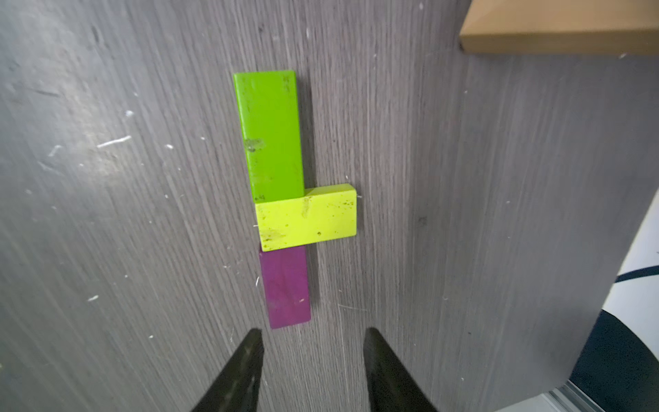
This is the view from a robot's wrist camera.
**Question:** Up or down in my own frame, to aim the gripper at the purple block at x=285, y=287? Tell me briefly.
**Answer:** The gripper should go down.

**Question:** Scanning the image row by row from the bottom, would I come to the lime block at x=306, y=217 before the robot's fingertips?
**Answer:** No.

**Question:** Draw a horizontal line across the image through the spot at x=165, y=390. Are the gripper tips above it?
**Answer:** Yes.

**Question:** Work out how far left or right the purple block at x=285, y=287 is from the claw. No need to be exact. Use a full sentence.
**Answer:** The side-to-side move that centers the gripper on the purple block at x=285, y=287 is 2 cm to the left.

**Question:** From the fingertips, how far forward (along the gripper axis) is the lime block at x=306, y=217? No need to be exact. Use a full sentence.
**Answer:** Along the tool axis, the lime block at x=306, y=217 sits beyond the tool tip by 6 cm.

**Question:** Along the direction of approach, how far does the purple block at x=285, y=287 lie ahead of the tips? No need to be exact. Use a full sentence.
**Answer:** The purple block at x=285, y=287 lies ahead of the gripper tips, along the gripper axis, by 5 cm.

